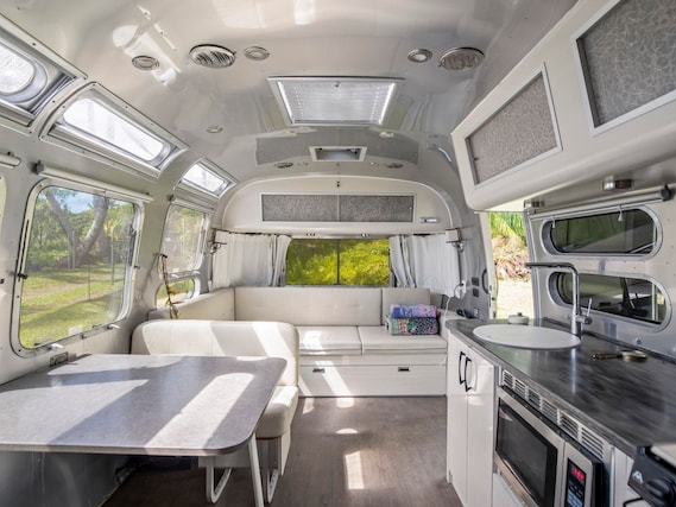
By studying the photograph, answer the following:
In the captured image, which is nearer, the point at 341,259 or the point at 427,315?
the point at 427,315

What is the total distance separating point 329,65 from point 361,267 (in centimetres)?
323

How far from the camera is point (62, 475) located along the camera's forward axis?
5.71 ft

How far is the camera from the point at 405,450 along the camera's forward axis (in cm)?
244

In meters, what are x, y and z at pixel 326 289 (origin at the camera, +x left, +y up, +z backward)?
(0.14, -0.41, -4.18)

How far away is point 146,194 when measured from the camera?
244cm

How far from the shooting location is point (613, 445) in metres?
0.87

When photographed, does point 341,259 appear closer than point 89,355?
No

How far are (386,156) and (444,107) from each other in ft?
3.37

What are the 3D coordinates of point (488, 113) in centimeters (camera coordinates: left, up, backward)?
(-68, 63, -164)

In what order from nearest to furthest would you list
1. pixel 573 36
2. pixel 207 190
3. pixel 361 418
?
pixel 573 36, pixel 361 418, pixel 207 190

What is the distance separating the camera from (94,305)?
2201 millimetres

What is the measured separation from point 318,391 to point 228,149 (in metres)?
2.20

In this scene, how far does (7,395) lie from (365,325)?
309 centimetres

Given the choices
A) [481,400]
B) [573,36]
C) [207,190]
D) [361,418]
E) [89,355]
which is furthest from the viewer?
[207,190]

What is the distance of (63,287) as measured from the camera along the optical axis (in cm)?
192

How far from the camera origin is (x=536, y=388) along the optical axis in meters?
1.18

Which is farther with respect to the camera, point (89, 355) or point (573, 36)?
point (89, 355)

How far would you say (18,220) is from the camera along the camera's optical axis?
1.55 meters

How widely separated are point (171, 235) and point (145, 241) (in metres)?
0.50

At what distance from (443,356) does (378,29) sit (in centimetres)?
281

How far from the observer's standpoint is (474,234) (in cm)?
329

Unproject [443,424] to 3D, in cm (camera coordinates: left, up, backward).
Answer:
(-81, -131, -281)
